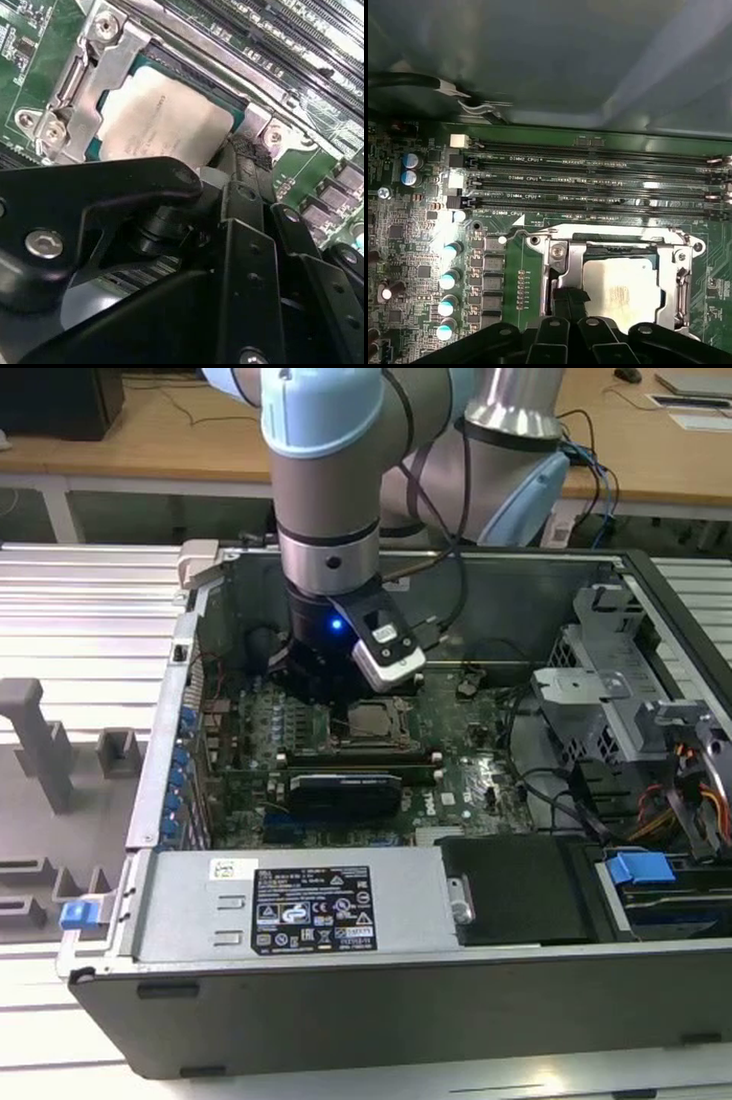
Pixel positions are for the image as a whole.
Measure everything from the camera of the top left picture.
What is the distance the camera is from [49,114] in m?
0.160

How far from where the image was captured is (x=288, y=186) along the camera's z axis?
16.4 centimetres

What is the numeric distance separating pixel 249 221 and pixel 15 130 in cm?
11.0

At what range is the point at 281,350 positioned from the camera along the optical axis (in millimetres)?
67

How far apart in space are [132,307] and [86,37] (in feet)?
0.336

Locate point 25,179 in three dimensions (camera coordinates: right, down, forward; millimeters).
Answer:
(-30, 0, 82)

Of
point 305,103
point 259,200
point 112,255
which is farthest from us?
point 305,103

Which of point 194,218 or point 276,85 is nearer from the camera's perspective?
point 194,218

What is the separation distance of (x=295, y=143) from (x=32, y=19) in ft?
0.340

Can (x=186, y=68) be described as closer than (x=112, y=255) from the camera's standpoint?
No

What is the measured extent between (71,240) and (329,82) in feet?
0.351

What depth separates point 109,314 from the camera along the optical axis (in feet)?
0.227

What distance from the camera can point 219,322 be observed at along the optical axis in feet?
0.223

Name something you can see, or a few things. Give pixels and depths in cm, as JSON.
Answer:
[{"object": "cpu cover", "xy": [106, 47], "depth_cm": 14.3}]

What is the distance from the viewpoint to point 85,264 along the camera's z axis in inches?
3.69

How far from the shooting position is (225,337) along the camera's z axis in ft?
0.211

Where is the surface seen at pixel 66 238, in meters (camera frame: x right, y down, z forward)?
(-0.020, 0.010, 0.074)

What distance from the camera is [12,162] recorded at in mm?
173
